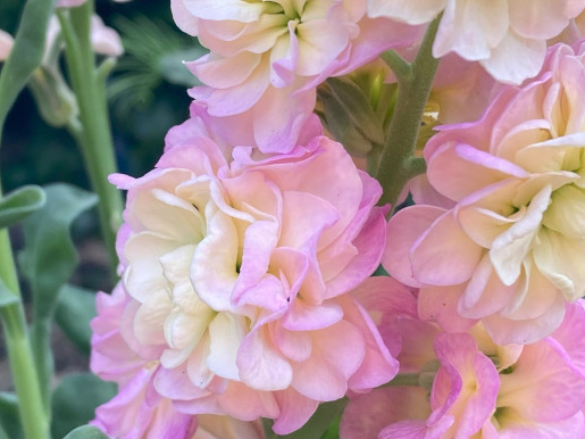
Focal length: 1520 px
- The pink flower at (253, 275) — depth in inches?
- 7 inches.
- The clump of pink blooms at (498, 141) — depth in inches?
- 7 inches.
- The surface at (538, 272) — depth in inches?
- 7 inches.
- The surface at (161, 256) — depth in inches?
- 7 inches.
- The surface at (466, 432) — depth in inches?
- 7 inches.
- The surface at (537, 400) — depth in inches?
- 8 inches.
